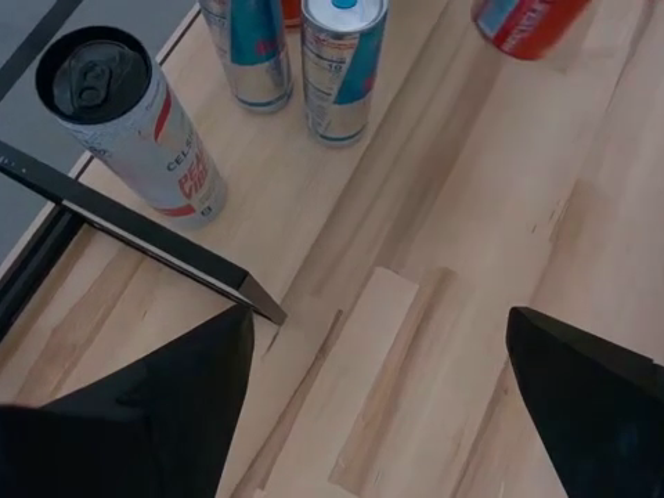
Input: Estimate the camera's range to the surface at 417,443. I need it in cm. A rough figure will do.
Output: about 36 cm
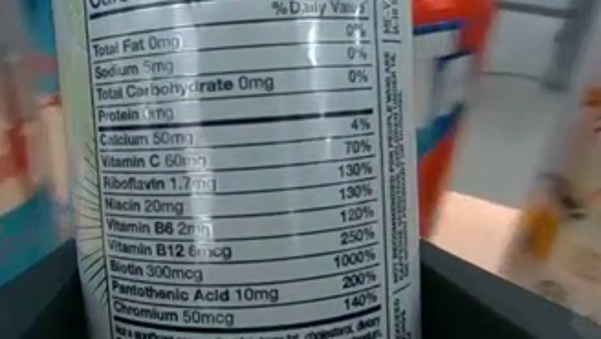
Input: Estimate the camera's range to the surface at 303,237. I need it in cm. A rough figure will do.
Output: about 8 cm
